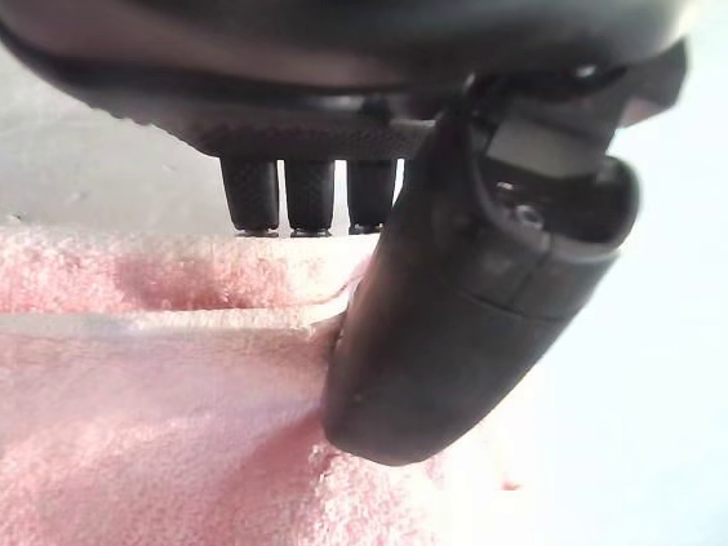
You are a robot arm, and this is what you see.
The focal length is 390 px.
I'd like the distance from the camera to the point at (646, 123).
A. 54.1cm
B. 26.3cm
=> B
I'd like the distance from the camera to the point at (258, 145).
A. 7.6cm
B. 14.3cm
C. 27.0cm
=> A
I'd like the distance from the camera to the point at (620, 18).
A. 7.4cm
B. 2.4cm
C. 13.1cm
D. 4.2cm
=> D
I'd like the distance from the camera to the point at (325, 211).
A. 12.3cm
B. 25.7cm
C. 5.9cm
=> A
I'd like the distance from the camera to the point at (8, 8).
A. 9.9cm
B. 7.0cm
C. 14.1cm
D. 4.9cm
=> D
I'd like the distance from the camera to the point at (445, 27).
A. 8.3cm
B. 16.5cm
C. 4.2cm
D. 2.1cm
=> C
